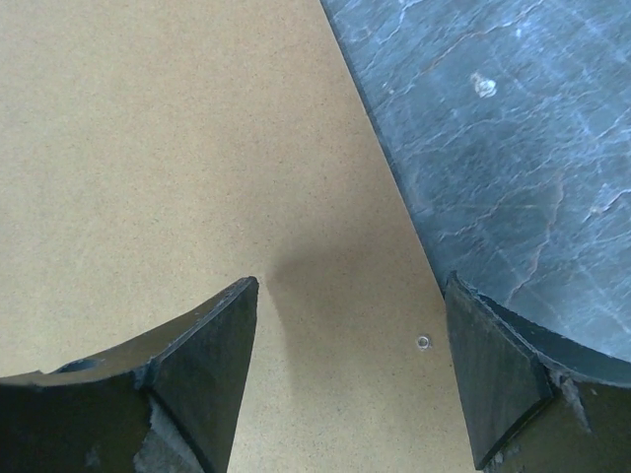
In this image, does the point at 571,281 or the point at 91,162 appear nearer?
the point at 571,281

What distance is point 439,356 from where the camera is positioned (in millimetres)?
150

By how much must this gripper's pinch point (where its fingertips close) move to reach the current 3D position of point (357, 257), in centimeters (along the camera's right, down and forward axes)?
(0.4, -0.9, 0.9)

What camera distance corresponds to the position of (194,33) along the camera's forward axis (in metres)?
0.174

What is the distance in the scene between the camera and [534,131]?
0.139 m

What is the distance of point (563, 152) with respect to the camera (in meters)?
0.136

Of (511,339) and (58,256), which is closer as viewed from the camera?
(511,339)

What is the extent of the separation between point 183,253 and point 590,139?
153 millimetres

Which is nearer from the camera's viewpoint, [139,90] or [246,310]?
[246,310]

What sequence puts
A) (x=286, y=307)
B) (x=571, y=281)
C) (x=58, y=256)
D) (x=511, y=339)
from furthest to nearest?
(x=58, y=256), (x=286, y=307), (x=571, y=281), (x=511, y=339)

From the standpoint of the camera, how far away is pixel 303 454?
0.523 ft

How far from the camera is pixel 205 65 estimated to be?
0.564ft

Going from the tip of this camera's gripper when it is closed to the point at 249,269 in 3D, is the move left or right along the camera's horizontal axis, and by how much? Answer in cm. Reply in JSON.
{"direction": "left", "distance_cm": 3.7}

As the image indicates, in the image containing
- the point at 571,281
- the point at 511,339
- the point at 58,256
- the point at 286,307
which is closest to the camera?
the point at 511,339

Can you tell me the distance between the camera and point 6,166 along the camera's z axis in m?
0.194

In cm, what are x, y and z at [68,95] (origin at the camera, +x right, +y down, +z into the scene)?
(-10.3, -5.9, 18.7)

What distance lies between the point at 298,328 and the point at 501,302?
75 millimetres

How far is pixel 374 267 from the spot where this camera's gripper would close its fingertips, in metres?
0.014

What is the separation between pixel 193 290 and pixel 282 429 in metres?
0.064

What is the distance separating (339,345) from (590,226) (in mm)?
97

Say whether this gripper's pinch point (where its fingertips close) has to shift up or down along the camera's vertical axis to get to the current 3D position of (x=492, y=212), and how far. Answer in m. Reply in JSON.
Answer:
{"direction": "up", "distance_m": 0.026}

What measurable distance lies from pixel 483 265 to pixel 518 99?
0.059 meters

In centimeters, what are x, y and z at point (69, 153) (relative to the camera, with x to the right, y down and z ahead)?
(-10.2, -3.5, 18.6)

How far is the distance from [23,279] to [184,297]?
7.9cm

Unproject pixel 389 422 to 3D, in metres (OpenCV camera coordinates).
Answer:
(0.028, 0.069, 0.155)

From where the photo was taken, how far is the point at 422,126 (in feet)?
0.499

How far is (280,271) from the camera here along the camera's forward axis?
0.539 feet
